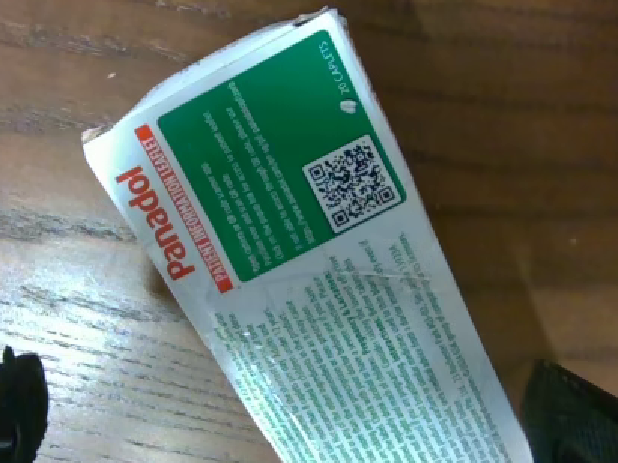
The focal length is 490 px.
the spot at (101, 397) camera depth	5 in
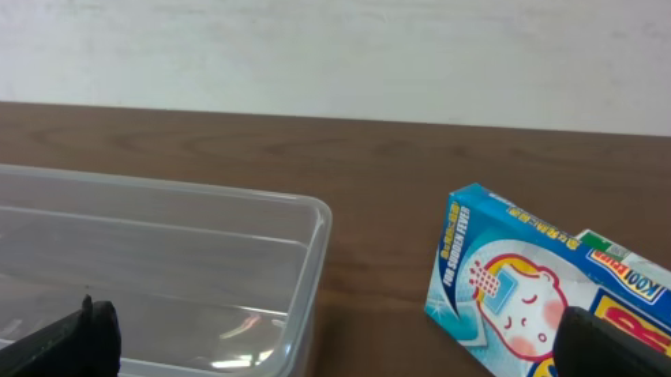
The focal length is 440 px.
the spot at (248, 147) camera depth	22 in
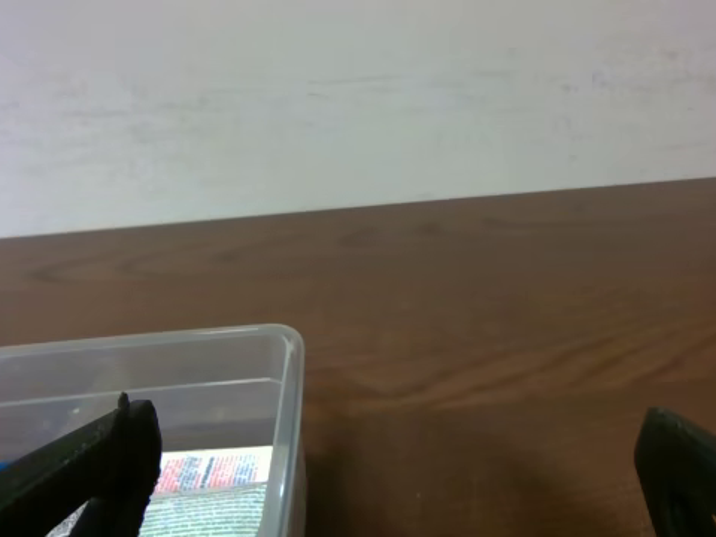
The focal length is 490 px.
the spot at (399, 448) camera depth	12 in
